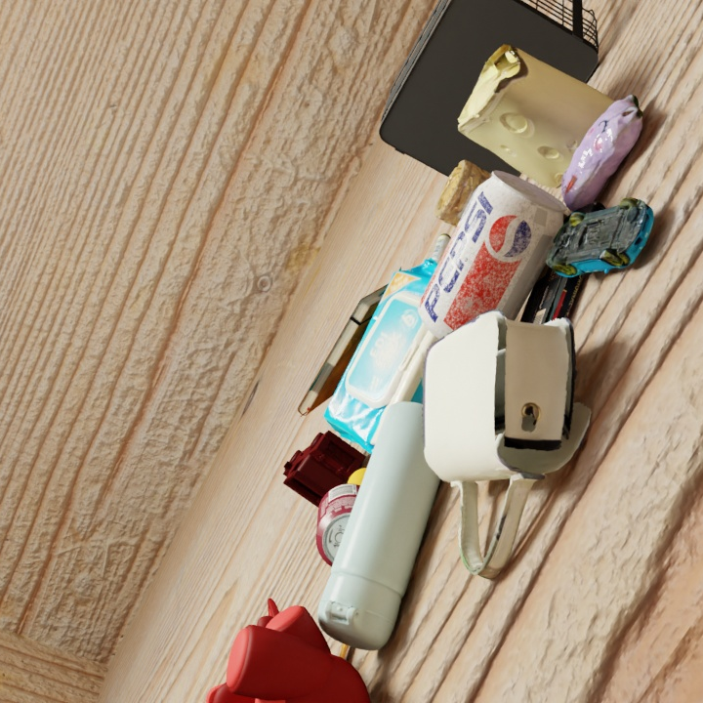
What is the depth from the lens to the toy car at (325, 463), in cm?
111.8
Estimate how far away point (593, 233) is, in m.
0.627
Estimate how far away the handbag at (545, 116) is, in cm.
80.8
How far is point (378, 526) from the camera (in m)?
0.735
